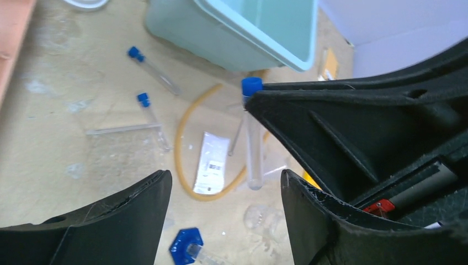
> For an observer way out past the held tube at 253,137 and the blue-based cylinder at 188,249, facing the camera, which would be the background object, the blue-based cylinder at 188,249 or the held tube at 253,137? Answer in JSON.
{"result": "the held tube"}
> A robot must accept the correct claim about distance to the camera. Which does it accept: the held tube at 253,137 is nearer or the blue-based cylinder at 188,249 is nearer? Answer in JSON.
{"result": "the held tube is nearer"}
